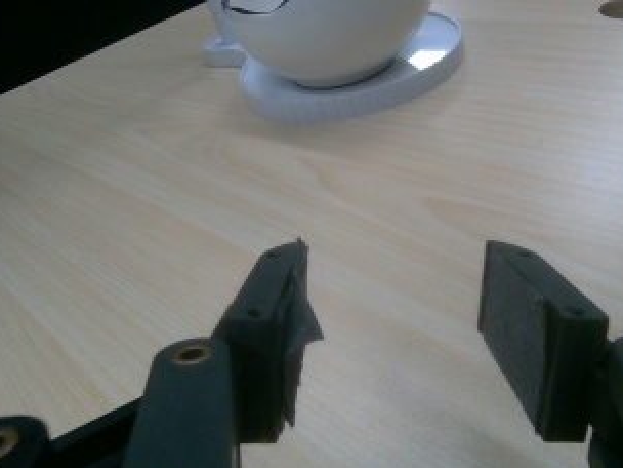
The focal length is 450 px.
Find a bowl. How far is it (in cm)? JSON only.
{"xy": [326, 42], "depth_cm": 24.5}
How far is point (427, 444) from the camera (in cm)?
12.8
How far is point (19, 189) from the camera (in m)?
0.300
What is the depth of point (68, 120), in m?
0.380
